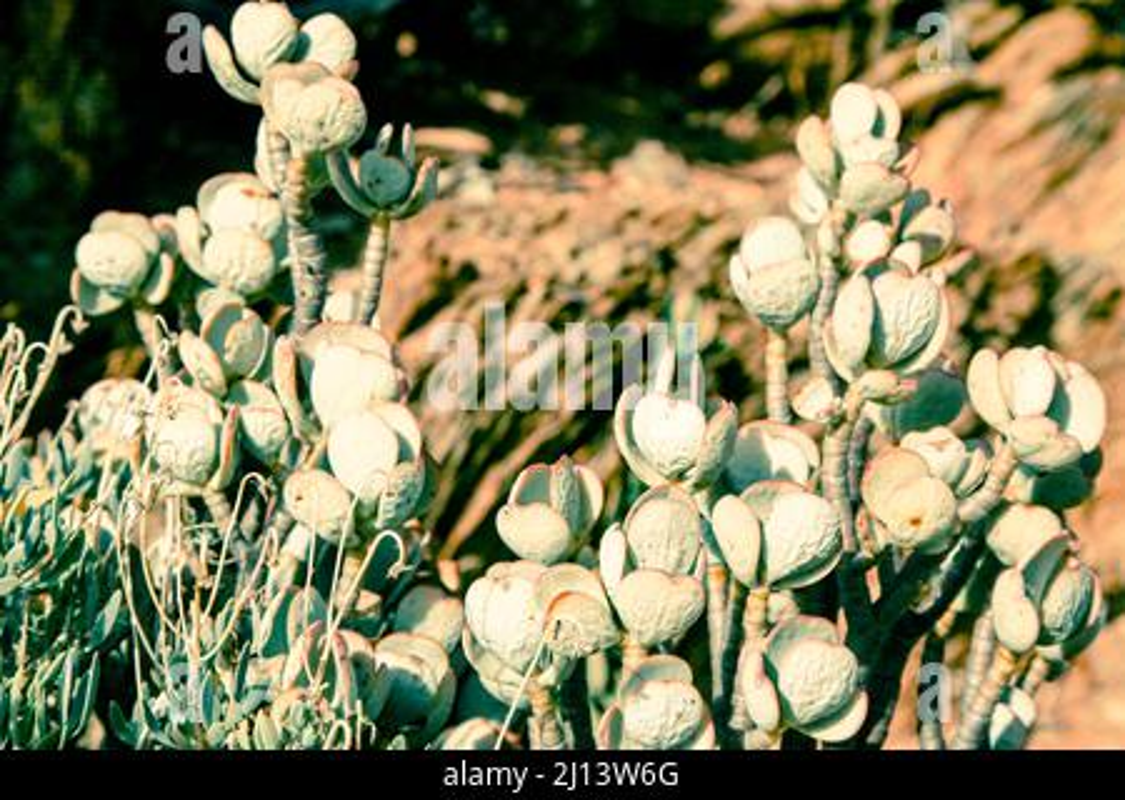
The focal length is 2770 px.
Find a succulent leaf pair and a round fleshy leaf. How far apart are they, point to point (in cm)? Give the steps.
Succulent leaf pair: pixel (656, 566), depth: about 89.8 cm
Round fleshy leaf: pixel (506, 613), depth: about 90.5 cm
Difference in the image plane: about 5.1 cm
Depth difference = 90.5 - 89.8 = 0.7 cm
Distance = sqrt(difference in the image plane^2 + depth difference^2) = sqrt(5.1^2 + 0.7^2) = 5.1 cm
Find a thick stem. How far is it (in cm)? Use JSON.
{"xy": [851, 543], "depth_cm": 97.2}
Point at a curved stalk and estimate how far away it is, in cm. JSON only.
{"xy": [303, 246], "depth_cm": 100.0}
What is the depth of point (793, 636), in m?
0.907
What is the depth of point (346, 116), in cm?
95.2
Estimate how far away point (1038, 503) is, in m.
1.005
